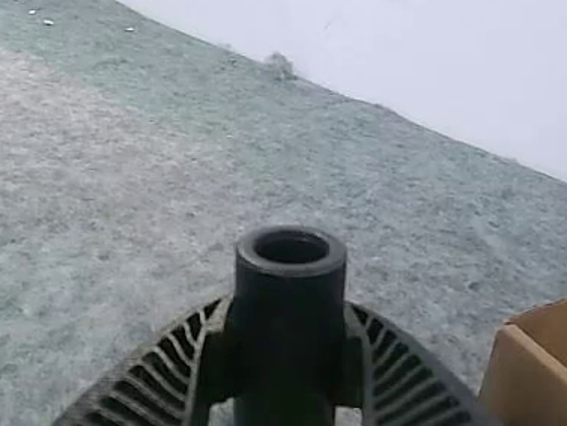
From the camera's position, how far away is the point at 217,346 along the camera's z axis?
0.388ft

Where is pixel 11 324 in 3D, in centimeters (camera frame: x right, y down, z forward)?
(-9.0, 3.7, 23.3)

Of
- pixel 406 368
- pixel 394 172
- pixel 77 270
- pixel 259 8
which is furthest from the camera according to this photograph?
pixel 259 8

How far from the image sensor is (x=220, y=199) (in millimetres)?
317

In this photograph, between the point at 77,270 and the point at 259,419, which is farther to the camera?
the point at 77,270

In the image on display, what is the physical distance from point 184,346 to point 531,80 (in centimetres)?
34.1

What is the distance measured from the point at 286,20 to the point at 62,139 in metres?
0.208

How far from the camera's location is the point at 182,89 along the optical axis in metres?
0.432

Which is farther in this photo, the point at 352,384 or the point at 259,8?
the point at 259,8

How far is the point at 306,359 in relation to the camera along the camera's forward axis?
11.8 centimetres

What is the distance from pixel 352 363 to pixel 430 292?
0.168 m

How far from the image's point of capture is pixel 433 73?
0.428m

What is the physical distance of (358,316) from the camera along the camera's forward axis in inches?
4.89

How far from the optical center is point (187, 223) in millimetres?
296

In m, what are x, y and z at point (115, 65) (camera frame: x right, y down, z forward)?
(-0.113, -0.099, 0.456)

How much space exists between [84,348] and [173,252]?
2.39 inches

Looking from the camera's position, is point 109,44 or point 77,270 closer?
point 77,270

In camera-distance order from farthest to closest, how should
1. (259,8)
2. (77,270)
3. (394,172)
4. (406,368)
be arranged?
(259,8), (394,172), (77,270), (406,368)

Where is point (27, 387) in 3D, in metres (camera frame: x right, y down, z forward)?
(-0.076, 0.052, 0.211)

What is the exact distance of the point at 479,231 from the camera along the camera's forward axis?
1.059 feet

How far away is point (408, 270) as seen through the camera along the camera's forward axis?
0.291 metres

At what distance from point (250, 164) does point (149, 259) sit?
0.321ft

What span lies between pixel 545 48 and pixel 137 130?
23.7 centimetres
